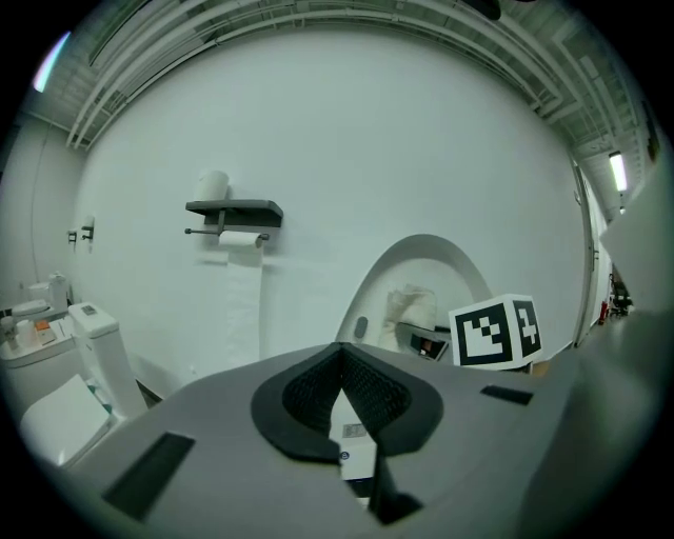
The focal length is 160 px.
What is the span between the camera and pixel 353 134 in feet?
1.402

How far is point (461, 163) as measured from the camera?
0.434 meters

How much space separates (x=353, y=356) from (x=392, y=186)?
48.1 cm

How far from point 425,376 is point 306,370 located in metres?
0.060

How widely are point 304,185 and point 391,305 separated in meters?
0.398

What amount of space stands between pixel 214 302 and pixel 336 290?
40.0 cm

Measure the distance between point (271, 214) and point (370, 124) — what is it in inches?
17.74

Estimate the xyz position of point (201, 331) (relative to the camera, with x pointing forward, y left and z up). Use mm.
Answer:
(438, 482, -223)

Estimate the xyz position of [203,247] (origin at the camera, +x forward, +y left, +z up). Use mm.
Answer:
(429, 442, 67)

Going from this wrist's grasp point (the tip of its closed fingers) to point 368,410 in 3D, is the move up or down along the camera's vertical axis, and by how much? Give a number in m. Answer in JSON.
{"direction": "down", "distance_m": 0.031}

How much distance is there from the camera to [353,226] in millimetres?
436

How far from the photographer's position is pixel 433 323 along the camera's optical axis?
229mm

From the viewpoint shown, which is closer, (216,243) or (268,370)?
(268,370)

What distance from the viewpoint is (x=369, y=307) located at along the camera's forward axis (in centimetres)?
27.6

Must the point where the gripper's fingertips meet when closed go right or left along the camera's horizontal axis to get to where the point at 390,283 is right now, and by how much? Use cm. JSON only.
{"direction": "right", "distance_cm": 9.1}

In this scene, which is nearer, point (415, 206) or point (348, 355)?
point (348, 355)

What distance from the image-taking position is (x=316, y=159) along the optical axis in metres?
0.429

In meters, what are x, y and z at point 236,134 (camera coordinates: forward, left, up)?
(0.419, 0.374, 0.493)

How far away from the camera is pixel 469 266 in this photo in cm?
28.5

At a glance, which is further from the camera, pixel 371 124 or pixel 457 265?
pixel 371 124

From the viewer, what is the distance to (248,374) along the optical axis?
0.210 feet

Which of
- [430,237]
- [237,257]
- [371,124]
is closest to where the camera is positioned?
[430,237]

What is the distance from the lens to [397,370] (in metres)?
0.070

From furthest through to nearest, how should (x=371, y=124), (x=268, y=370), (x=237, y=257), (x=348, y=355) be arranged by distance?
(x=371, y=124) > (x=237, y=257) > (x=348, y=355) > (x=268, y=370)

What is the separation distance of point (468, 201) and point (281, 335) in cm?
75.6

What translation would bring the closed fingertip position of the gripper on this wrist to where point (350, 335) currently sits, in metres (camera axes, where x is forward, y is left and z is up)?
(0.152, -0.013, -0.063)

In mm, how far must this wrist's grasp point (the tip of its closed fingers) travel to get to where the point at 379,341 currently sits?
192
